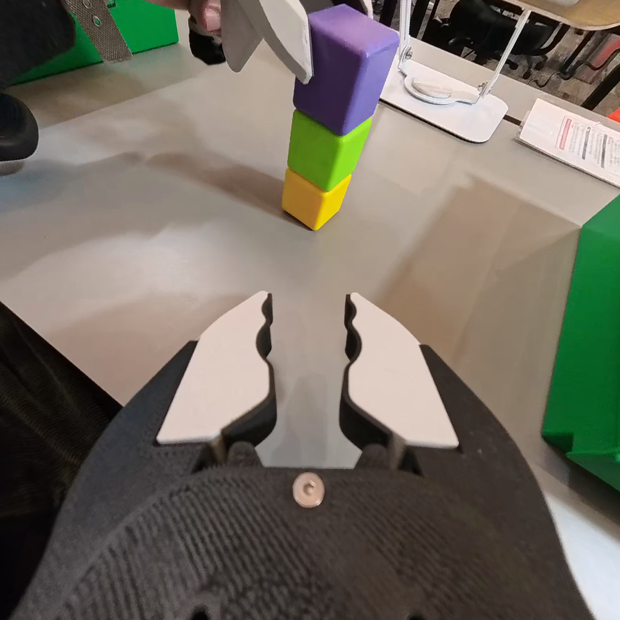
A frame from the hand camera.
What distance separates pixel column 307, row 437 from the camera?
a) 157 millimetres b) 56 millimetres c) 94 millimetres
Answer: a)
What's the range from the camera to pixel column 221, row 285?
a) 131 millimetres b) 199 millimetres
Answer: b)
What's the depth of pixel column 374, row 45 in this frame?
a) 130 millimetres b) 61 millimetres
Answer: a)
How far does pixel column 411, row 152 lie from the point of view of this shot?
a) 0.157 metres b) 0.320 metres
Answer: b)
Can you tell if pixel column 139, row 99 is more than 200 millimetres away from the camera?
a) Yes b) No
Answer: a)
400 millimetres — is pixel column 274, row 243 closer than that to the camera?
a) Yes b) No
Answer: a)
